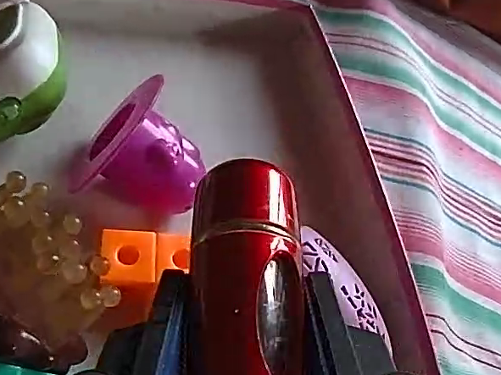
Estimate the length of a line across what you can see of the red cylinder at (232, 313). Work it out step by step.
Physical size ≈ 2.4 cm
Opposite edges: (188, 313), (304, 313)
Apparent size = 304 - 188 = 116 px
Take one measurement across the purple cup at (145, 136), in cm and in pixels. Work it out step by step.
Physical size ≈ 5.0 cm
Opposite edges: (130, 202), (161, 74)
Apparent size = √((161 - 130)² + (202 - 74)²) = 132 px
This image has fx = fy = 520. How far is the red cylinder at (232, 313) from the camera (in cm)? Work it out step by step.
Depth = focal length · physical size / apparent size = 520 · 2.4 / 116 = 10.8 cm
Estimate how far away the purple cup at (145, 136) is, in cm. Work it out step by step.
Depth = focal length · physical size / apparent size = 520 · 5.0 / 132 = 19.7 cm
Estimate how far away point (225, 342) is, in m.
0.10
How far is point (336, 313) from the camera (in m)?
0.10
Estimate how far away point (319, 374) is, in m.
0.09
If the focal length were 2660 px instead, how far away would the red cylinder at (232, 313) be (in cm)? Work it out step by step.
Depth = focal length · physical size / apparent size = 2660 · 2.4 / 116 = 55.0 cm
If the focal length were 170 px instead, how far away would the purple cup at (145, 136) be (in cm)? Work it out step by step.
Depth = focal length · physical size / apparent size = 170 · 5.0 / 132 = 6.4 cm
